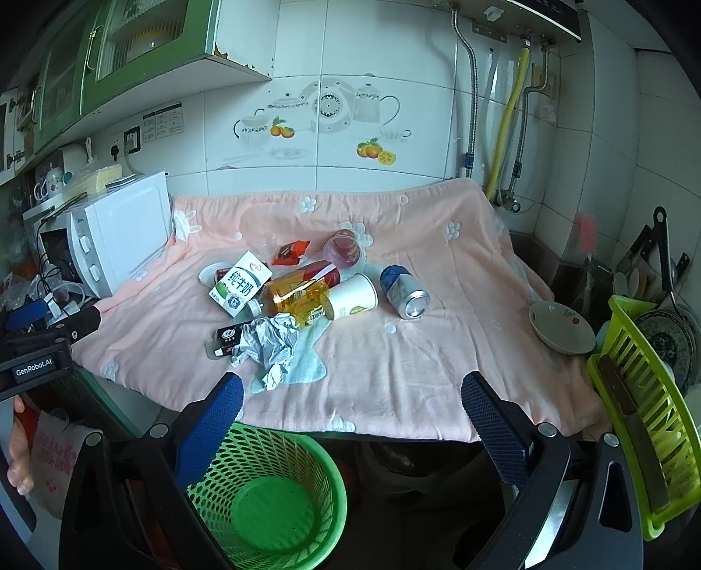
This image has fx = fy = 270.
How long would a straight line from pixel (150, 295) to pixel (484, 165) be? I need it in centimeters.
88

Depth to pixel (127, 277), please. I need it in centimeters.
49

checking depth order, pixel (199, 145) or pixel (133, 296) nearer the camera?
pixel (133, 296)

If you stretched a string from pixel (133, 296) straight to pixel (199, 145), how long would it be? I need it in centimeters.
44

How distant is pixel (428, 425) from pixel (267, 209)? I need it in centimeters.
62

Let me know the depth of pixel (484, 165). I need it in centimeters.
58

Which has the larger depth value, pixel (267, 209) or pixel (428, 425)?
pixel (267, 209)

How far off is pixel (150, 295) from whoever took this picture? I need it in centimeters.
50

